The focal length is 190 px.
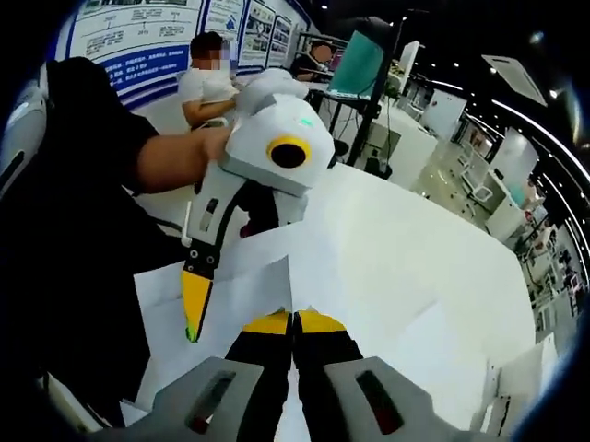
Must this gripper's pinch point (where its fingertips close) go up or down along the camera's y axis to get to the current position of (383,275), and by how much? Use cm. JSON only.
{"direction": "down", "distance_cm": 2.4}

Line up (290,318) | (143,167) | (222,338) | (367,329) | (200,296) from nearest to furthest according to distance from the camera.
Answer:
(290,318) → (200,296) → (222,338) → (367,329) → (143,167)

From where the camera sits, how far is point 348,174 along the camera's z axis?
0.444 m

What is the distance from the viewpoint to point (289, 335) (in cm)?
8.8

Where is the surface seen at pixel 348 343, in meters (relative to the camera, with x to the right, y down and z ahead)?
(0.024, 0.051, 0.069)

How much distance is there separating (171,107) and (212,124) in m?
0.557

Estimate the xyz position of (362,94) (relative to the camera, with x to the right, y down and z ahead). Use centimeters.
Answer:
(27.9, -52.5, 62.0)

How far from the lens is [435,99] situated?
1.690 m

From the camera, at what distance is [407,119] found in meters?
1.687

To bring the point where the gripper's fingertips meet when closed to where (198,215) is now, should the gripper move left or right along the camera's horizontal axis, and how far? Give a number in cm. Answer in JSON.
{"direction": "left", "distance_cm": 8.2}

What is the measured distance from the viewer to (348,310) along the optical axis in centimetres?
22.5

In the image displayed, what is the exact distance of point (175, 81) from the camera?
1.056 m

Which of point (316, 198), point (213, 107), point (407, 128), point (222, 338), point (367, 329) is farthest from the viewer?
point (407, 128)

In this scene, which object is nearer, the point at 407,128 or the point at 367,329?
the point at 367,329

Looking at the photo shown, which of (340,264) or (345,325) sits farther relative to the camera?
(340,264)

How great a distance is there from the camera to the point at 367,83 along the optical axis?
0.576 metres

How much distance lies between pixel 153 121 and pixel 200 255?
1.527 m

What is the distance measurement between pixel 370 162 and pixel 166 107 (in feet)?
6.166

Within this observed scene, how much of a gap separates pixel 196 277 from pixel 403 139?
77.16 inches

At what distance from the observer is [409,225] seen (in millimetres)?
366

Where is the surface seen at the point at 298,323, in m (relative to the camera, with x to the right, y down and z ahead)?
(0.003, 0.056, 0.099)

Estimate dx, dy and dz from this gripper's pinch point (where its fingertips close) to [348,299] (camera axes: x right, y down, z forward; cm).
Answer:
(6.0, 4.5, 10.8)

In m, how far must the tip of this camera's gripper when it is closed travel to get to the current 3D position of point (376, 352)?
0.154

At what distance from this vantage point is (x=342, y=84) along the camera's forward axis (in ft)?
1.710

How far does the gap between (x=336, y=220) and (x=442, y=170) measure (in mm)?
4377

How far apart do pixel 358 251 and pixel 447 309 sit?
211 millimetres

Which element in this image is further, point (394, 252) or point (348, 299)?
point (394, 252)
